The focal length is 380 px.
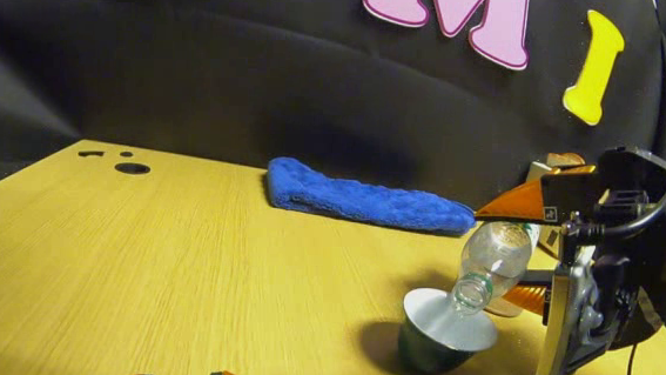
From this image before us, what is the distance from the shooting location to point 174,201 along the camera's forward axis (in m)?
0.426

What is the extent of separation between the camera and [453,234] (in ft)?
1.940

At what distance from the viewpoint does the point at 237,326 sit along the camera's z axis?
0.771 ft

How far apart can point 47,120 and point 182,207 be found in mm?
374

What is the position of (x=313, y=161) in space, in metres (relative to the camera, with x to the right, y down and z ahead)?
(-0.035, -0.052, 0.676)

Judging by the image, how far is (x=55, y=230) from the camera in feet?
0.871

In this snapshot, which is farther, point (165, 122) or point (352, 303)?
point (165, 122)

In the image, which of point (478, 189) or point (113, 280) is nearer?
point (113, 280)

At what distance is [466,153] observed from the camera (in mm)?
725

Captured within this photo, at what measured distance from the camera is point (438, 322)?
246mm

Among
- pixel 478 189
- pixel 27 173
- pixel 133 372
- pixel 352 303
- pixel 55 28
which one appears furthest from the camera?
pixel 478 189

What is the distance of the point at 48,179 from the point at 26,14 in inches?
13.79

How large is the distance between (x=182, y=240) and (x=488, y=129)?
629 mm

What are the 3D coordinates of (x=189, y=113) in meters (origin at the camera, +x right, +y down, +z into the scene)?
(-0.235, -0.146, 0.587)

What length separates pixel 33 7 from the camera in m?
0.400

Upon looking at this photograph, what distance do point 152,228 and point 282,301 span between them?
163 millimetres

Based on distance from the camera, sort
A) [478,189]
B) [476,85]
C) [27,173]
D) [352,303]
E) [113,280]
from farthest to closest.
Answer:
1. [478,189]
2. [476,85]
3. [27,173]
4. [352,303]
5. [113,280]

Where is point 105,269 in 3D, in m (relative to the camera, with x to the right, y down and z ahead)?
(-0.171, 0.074, 0.240)

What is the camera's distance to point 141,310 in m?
0.212

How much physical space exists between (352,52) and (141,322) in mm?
546

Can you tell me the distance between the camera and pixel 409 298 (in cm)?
26.3

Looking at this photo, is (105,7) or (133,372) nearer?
(133,372)

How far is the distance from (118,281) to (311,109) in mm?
471
